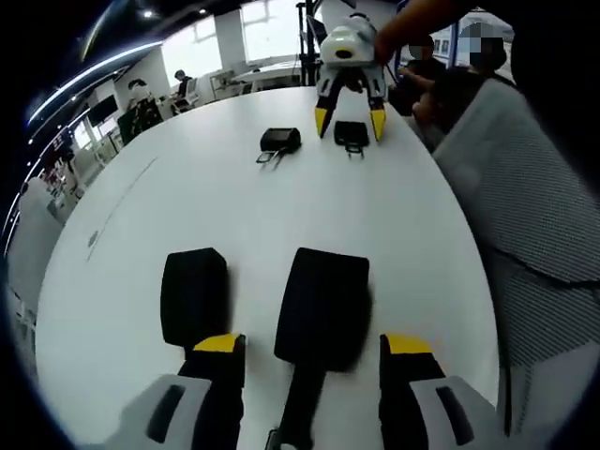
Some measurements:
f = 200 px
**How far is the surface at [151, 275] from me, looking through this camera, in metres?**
0.155 m

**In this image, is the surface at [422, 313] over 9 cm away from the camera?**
Yes

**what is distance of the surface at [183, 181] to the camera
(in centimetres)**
24.2 cm

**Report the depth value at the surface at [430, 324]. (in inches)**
4.6 in

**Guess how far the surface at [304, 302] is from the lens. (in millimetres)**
103 mm

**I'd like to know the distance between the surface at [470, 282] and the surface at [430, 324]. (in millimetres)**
59 mm

